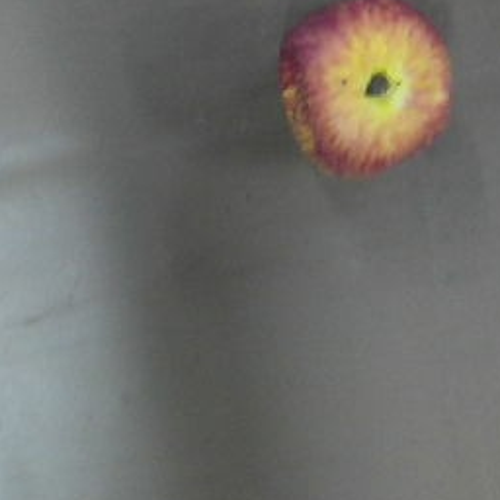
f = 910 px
Operator: Measure the width of the apple from the image. I need it in centimetres.
Robot: The apple is roughly 6.2 cm across.
Operator: Along the viewing direction, how far away is the apple? I need it in centimetres.
Robot: The range from the camera to the apple is 33.0 cm.
